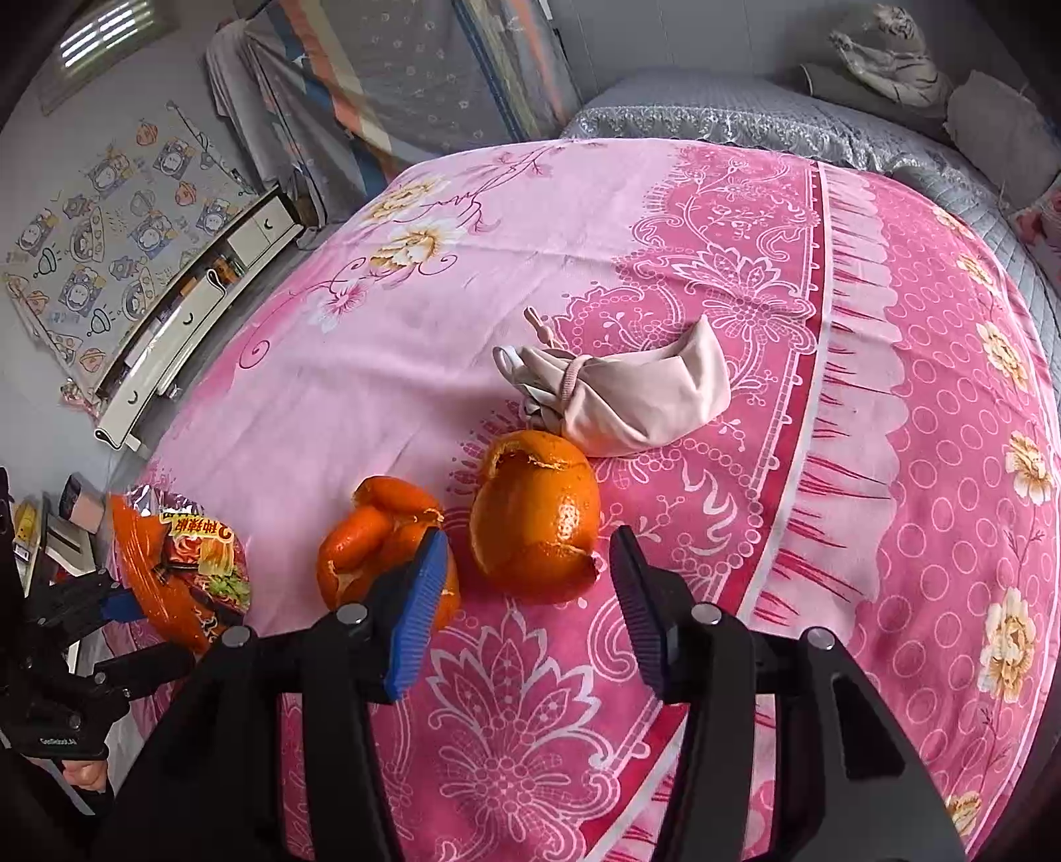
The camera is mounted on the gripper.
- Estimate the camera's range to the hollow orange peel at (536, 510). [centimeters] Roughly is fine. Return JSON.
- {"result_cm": 12}
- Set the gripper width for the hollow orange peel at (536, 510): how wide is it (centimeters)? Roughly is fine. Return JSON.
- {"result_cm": 4}
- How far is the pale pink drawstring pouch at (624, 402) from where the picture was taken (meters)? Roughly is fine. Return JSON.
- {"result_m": 0.15}
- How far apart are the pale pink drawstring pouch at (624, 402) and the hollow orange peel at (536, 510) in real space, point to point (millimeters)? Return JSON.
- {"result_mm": 54}
